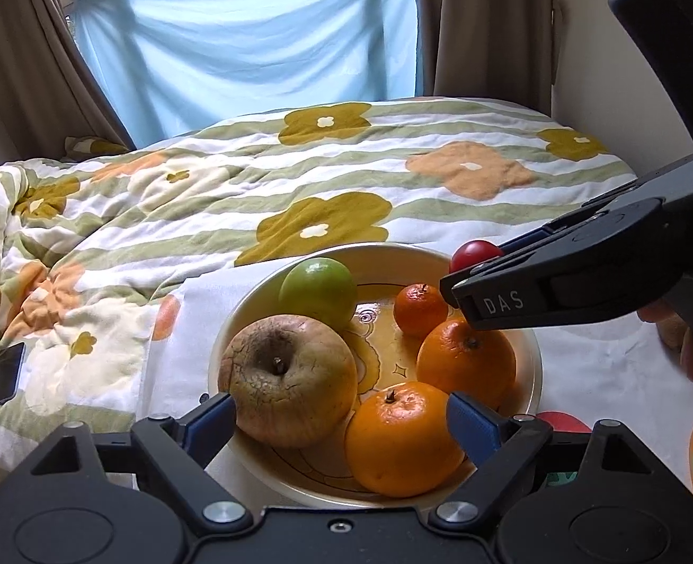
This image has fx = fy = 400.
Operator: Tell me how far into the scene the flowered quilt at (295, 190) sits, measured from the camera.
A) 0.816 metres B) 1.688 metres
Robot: A) 0.816 metres
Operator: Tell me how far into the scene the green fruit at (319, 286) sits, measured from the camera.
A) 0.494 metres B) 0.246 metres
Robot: B) 0.246 metres
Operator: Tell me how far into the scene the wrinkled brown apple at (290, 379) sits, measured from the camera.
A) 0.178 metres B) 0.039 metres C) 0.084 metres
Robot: A) 0.178 metres
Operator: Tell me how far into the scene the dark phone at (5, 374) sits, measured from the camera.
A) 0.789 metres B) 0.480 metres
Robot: B) 0.480 metres
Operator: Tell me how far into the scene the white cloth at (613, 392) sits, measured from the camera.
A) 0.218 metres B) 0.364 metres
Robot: A) 0.218 metres
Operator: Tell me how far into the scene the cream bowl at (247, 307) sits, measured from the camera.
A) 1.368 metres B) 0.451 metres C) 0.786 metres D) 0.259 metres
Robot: D) 0.259 metres
